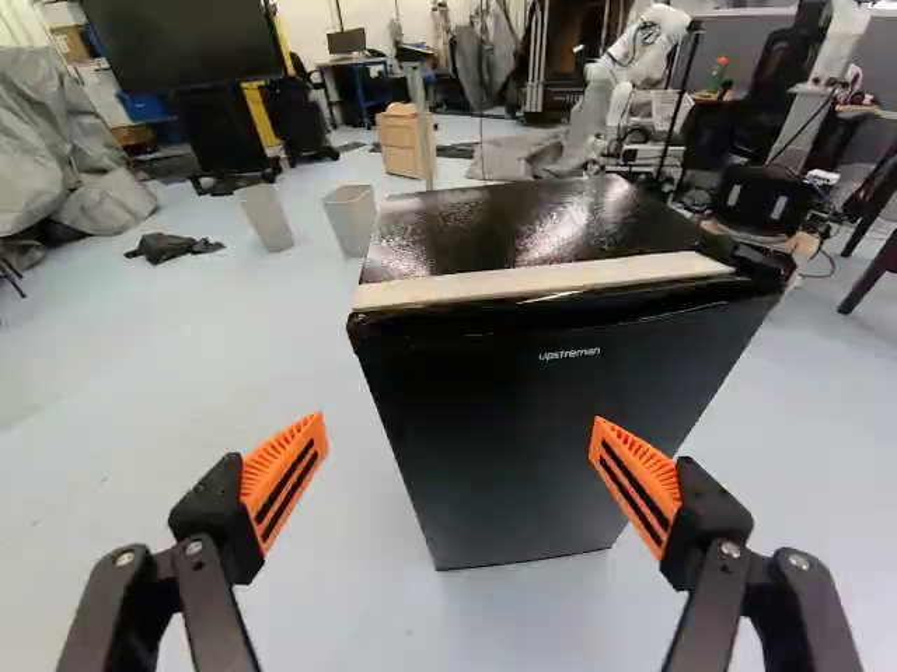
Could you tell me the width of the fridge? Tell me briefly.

Edge to edge, the fridge spans 45.4 cm.

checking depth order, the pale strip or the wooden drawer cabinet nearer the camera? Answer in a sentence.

Between the pale strip and the wooden drawer cabinet, the one that comes first in depth is the pale strip.

